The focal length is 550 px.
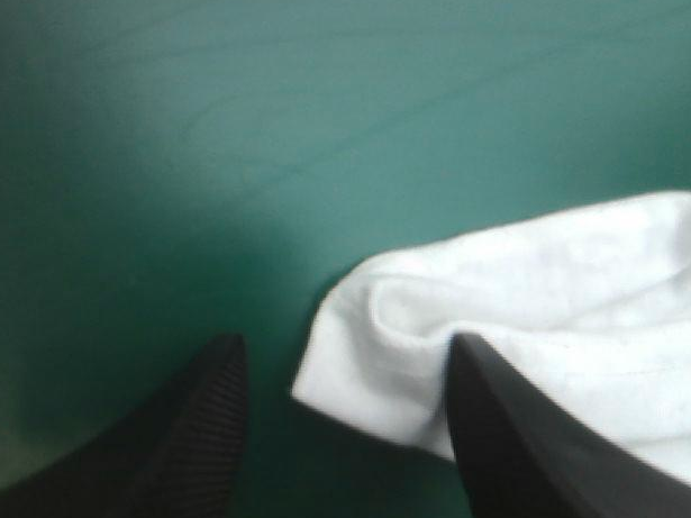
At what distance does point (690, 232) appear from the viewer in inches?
5.26

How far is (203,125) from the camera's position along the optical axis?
0.124m

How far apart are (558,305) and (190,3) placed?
4.30 inches

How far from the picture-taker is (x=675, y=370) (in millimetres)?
132

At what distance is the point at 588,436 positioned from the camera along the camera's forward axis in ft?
0.263

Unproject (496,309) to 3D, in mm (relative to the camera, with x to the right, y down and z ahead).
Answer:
(35, 12, 129)

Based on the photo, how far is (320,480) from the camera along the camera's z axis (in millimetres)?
132

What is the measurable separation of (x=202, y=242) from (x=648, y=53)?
0.402ft

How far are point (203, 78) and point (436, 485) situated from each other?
0.109 metres

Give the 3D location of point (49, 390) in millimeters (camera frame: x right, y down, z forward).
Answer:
(-62, 28, 121)

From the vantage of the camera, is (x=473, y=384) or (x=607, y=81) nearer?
(x=473, y=384)

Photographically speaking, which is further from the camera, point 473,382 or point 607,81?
point 607,81

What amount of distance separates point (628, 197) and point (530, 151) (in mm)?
28

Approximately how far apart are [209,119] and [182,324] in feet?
0.151

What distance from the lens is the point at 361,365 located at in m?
0.124

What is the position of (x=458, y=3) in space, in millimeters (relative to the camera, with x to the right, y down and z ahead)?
(28, -63, 134)

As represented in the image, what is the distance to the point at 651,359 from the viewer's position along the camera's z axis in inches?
5.17

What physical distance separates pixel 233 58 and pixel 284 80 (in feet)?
0.041

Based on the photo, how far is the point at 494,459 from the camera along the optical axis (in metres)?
0.091

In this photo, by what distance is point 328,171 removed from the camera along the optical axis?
5.07 inches
